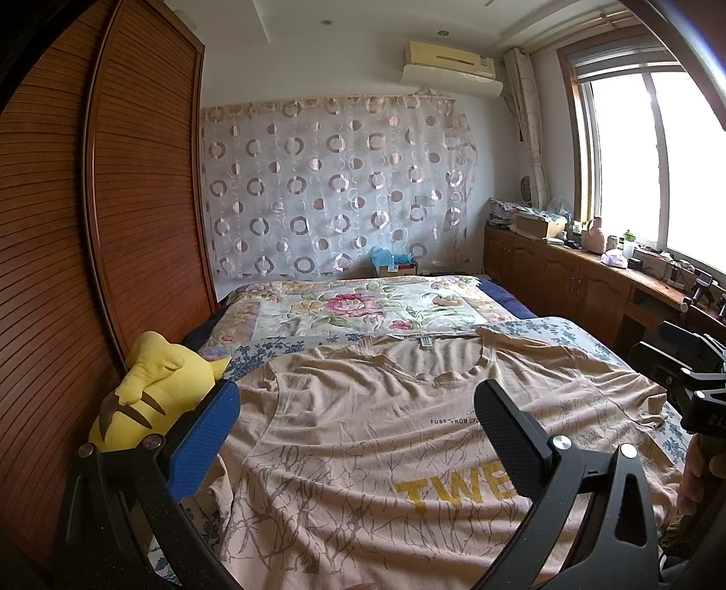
Operator: Camera distance of the spot at pixel x=452, y=193 (m)? A rough figure will do.
Robot: 2.0 metres.
Operator: Give a pixel on a yellow plush toy, and its distance along the optical axis in m.
Robot: x=154, y=395, 0.4 metres
Operator: Which one's further back, the floral quilt at x=363, y=308 or the spot at pixel x=532, y=179?
Robot: The spot at pixel x=532, y=179.
Operator: At which pixel can you see a wooden cabinet, and how far away, in m?
Robot: x=566, y=272, 1.3 metres
Operator: What's the range from the camera to the spot at pixel x=527, y=203 (m)? A rough figure will do.
Robot: 2.0 metres.
